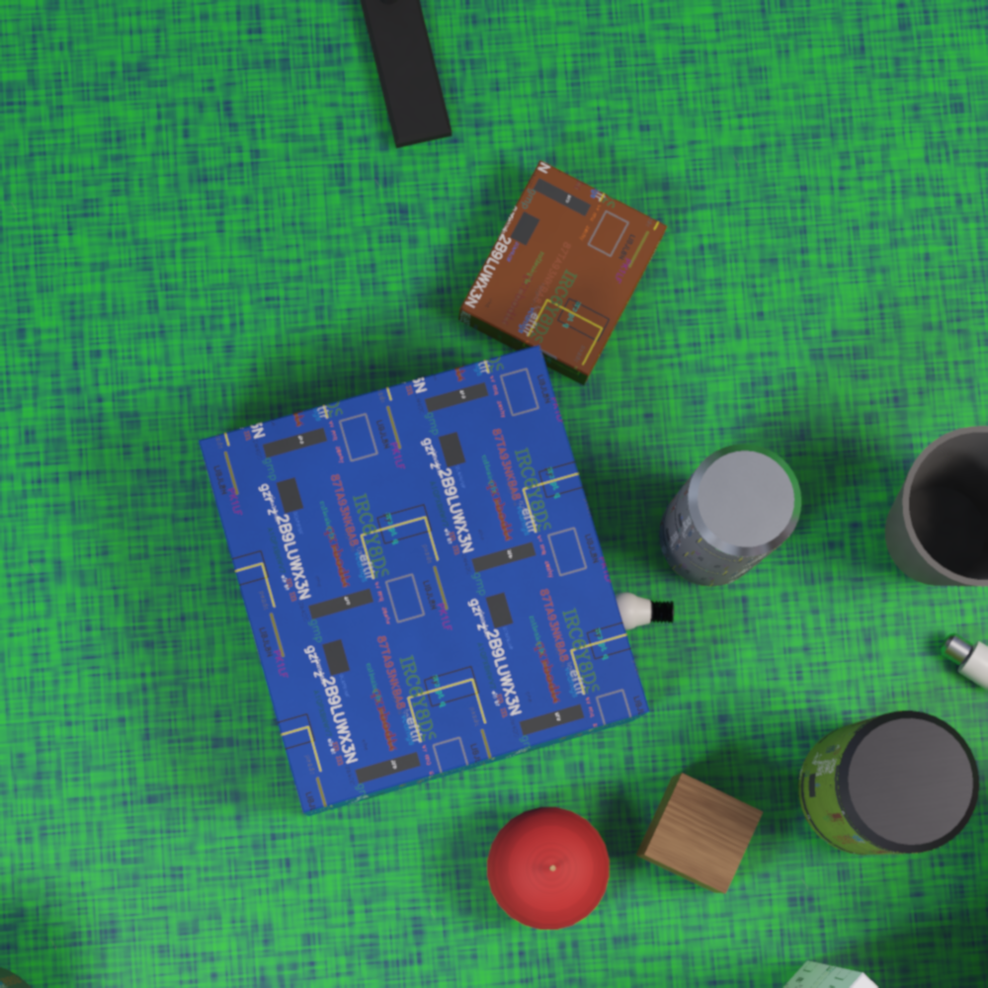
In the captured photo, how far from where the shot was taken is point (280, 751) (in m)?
1.28

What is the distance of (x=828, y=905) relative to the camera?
1.28m

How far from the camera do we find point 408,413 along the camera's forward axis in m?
1.22

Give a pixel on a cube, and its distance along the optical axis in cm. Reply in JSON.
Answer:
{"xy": [699, 833], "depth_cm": 124.2}

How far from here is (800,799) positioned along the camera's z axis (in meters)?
1.28

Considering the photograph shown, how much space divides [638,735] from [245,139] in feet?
1.22

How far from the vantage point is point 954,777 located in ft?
3.85

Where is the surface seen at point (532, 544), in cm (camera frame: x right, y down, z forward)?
(1.8, 2.4, 121.8)

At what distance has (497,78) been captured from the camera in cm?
133.9

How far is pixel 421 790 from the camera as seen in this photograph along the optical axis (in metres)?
1.28

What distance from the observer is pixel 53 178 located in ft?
4.33

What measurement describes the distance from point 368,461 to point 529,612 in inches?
4.16

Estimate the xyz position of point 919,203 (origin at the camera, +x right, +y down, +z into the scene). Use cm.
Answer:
(22.4, -15.3, 133.9)

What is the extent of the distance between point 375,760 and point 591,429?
0.731 feet

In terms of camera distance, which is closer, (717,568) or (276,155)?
(717,568)

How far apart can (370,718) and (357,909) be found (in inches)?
4.90

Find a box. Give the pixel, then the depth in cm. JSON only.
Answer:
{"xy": [561, 272], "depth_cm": 129.6}
